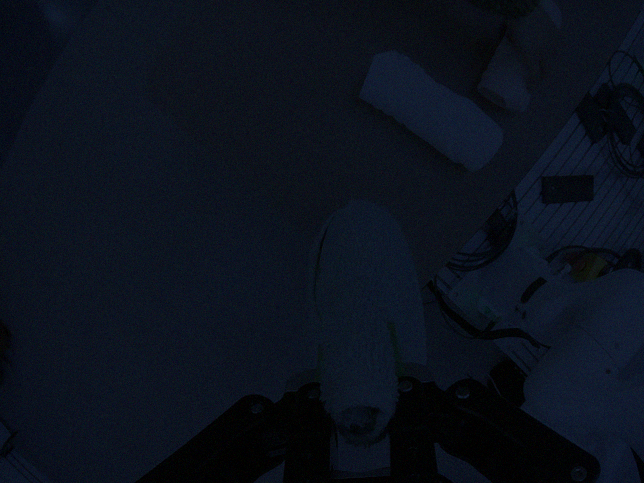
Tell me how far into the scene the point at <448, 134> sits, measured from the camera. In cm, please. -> Its depth is about 46.9cm.
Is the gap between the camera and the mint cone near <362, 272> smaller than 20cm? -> Yep
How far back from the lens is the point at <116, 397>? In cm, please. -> I'd estimate 174.0cm.
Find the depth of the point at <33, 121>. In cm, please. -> It's 139.8cm away.
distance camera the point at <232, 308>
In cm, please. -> The point at <232, 308> sits about 156.9cm away.
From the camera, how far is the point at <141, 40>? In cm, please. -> The camera is 130.2cm from the point at <141, 40>.
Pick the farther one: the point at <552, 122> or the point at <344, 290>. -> I'd go with the point at <552, 122>.
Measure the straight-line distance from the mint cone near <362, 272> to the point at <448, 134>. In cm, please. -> They're about 39.3cm apart.
